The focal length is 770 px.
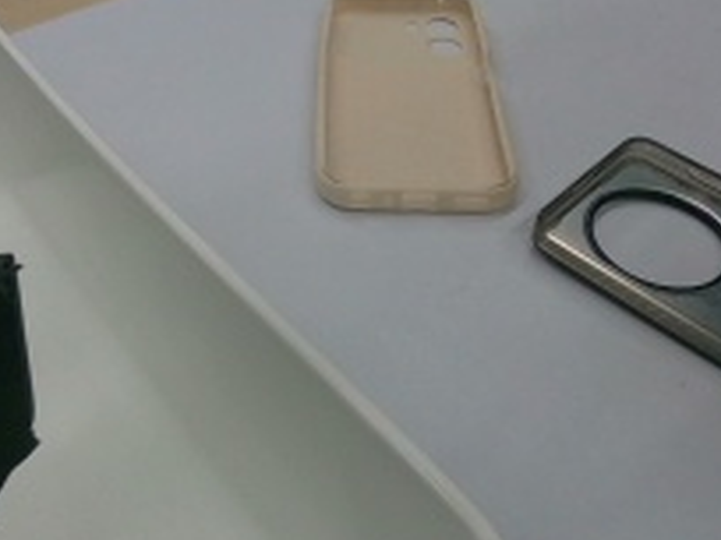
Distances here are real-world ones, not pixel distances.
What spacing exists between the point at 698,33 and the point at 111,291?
0.34 metres

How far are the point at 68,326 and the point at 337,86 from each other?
176mm

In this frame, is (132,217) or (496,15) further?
(496,15)

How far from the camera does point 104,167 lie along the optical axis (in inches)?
6.93

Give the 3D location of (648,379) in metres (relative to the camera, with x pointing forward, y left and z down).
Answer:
(0.251, -0.092, 0.035)

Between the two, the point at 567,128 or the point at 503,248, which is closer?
the point at 503,248

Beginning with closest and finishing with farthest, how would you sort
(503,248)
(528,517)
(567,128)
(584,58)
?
(528,517)
(503,248)
(567,128)
(584,58)

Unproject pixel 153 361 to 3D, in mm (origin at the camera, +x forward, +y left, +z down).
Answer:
(221, 60, 26)

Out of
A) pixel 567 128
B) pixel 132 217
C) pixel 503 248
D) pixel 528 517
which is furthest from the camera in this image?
pixel 567 128

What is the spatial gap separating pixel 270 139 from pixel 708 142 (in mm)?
194

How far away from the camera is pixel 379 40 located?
394mm

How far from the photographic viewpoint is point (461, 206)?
0.992ft

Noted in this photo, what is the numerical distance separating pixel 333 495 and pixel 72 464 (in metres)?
0.10

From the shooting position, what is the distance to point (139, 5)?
16.58 inches

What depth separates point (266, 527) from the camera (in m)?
0.20

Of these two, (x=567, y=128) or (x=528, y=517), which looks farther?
(x=567, y=128)

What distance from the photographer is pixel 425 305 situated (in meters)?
0.27

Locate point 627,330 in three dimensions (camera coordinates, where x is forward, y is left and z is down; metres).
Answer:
(0.266, -0.090, 0.020)

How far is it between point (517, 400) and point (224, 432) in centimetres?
9.6

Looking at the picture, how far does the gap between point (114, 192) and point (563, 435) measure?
0.15m

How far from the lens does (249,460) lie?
7.43 inches

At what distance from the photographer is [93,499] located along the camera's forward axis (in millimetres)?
214

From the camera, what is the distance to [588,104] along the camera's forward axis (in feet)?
1.19
